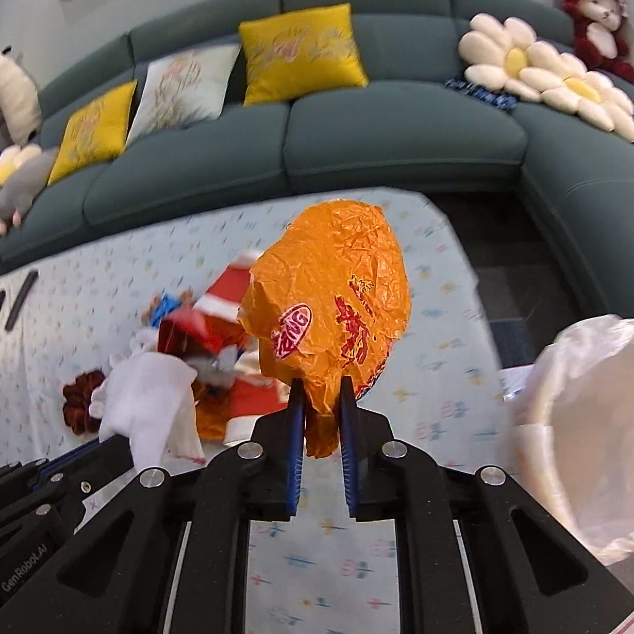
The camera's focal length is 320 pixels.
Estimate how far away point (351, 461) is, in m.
0.079
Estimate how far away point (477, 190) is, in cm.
85.2
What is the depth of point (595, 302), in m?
0.480
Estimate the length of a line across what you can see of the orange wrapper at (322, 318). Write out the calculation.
True span ≈ 6.5 cm
Opposite edges: (252, 277), (387, 357)
Span in the image = √((387 − 252)² + (357 − 277)²) = 157 px
